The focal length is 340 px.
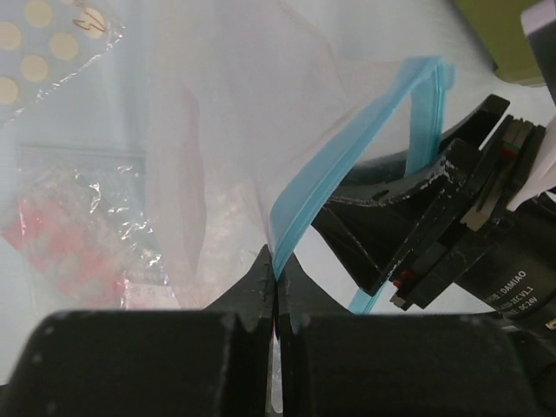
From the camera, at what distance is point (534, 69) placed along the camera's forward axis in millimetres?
371

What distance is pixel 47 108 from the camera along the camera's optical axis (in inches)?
15.22

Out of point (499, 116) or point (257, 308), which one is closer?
point (257, 308)

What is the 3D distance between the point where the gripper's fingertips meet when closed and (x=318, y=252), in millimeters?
316

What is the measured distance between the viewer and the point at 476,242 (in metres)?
0.148

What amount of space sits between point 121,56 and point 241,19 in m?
0.145

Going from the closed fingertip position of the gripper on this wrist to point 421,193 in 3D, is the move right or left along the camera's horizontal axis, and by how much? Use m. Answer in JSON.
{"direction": "right", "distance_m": 0.068}

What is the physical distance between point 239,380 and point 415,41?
0.476 m

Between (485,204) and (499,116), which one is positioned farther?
(499,116)

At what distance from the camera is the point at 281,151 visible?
40.7 cm

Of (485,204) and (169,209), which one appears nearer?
(485,204)

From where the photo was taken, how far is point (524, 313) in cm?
16.3

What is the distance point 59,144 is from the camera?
0.395 meters

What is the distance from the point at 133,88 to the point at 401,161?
33.0cm

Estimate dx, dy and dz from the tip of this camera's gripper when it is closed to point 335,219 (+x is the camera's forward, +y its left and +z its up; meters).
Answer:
(0.063, -0.036, 0.013)

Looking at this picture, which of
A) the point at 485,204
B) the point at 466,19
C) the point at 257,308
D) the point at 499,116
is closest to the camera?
the point at 257,308

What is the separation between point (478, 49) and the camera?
1.418ft

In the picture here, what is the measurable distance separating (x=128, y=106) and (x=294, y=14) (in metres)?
0.225

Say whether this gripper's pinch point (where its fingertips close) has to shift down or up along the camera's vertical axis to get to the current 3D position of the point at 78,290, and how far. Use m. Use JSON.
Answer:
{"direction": "down", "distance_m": 0.083}

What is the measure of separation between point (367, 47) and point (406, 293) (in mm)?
338

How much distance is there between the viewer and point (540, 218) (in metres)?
0.148

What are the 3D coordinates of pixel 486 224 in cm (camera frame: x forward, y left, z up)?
(14.0, -8.5, -0.6)

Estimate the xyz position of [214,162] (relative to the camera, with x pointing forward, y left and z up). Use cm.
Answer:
(42.0, 8.3, 6.1)

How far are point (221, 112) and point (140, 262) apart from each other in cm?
21.5

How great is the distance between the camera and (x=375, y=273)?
7.80 inches

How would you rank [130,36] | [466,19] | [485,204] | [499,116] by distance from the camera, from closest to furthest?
1. [485,204]
2. [499,116]
3. [130,36]
4. [466,19]

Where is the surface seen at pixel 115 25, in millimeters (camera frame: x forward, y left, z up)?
(379, 186, 209)
